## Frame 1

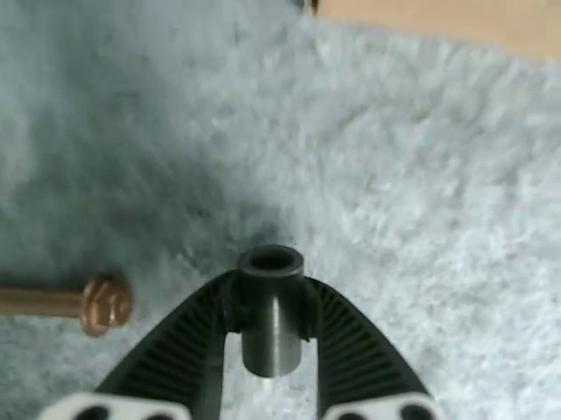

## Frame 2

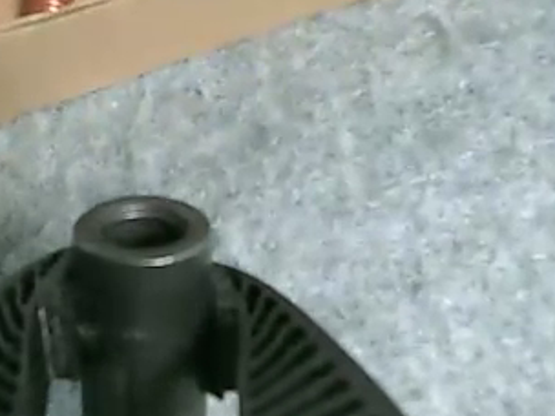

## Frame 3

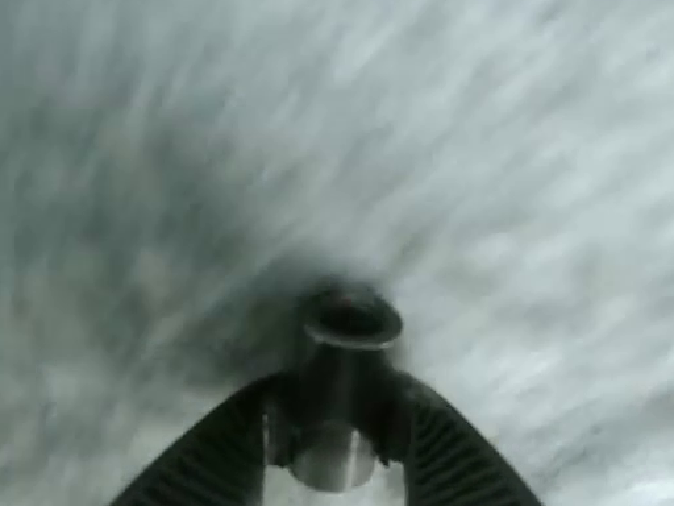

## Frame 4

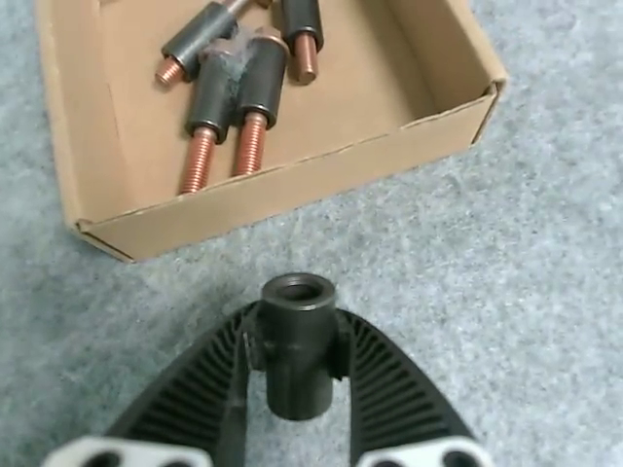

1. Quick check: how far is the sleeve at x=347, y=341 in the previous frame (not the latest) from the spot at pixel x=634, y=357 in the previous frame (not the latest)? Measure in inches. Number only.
2.6
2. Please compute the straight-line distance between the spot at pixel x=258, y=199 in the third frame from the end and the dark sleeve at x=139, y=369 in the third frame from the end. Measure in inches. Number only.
2.3
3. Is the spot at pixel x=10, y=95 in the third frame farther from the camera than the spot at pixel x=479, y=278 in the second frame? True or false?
False.
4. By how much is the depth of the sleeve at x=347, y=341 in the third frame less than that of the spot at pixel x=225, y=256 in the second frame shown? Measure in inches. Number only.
2.3
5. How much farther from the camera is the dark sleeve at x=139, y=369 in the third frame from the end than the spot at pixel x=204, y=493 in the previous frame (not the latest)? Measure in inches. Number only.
1.0
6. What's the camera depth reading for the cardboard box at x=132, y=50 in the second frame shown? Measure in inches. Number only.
6.4
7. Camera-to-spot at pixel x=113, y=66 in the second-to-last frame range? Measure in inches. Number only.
3.8
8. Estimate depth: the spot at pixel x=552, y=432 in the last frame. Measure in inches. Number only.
5.5
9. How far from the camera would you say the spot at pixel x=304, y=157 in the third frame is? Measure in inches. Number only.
4.1
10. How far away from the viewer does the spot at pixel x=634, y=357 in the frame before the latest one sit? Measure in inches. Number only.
4.9
